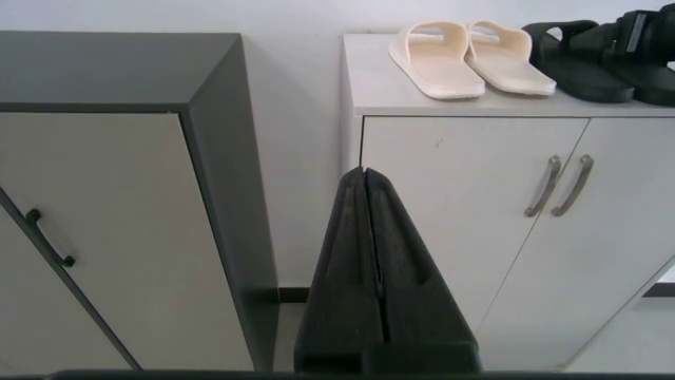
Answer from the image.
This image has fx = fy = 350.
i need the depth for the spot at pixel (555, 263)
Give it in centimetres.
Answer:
37.6 centimetres
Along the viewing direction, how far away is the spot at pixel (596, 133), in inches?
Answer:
10.8 inches
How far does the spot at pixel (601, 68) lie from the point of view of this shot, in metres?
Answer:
0.290 metres
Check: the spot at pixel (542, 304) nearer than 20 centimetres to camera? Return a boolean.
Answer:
false
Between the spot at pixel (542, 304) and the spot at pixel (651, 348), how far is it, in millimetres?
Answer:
519 millimetres
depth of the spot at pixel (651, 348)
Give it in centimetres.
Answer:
70.7 centimetres
